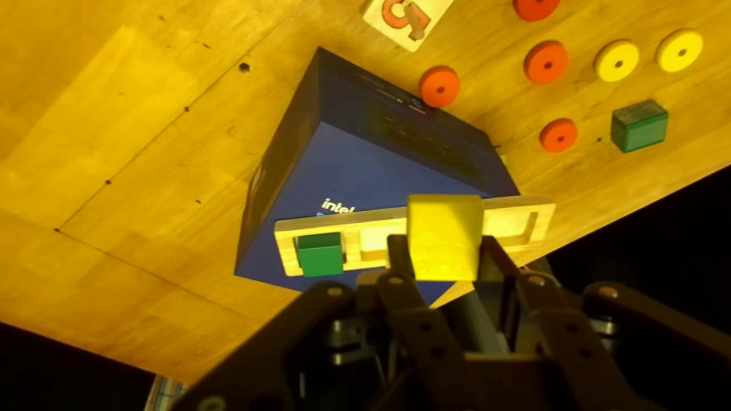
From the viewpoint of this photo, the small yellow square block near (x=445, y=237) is 161 millimeters away.
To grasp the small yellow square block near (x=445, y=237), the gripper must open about 28 millimeters.
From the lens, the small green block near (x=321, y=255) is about 314 millimeters away.
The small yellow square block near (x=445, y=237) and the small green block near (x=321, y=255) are 167 millimeters apart.
